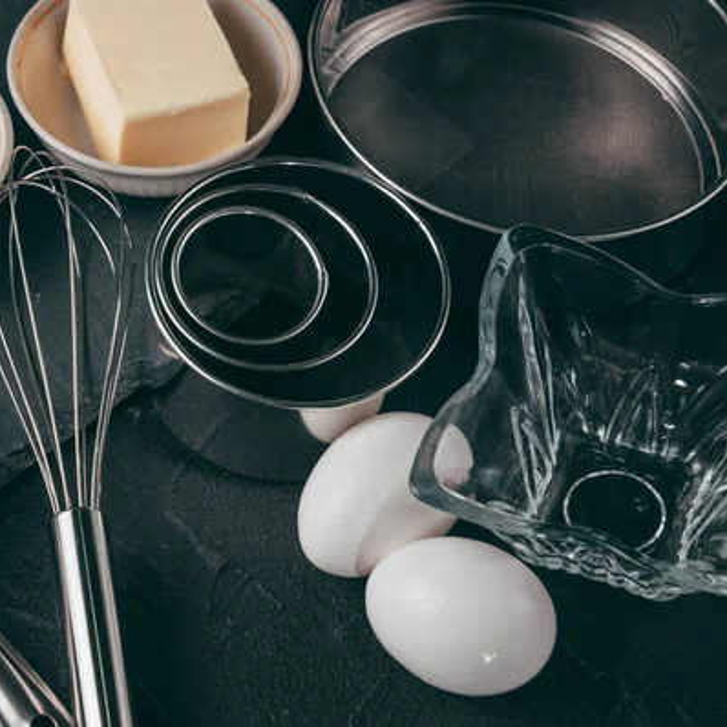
**Question:** Along the viewing direction, how far away is the white egg located at 461,616? Round it. Tell me briefly.
**Answer:** Estimated at 27 inches.

**Question:** Given 50 inches, is pixel 369,322 nearer the camera than that? Yes or no?
**Answer:** Yes.

**Question:** What's the 3D distance the set of metal rings located at 296,284 to pixel 503,585? Round it. Tell me briefly.
**Answer:** Straight line: 5 inches.

**Question:** How far back from the lens is the round metal cookie cutter ring located at 242,362? Round it. Tell me briefly.
**Answer:** That's 28 inches.

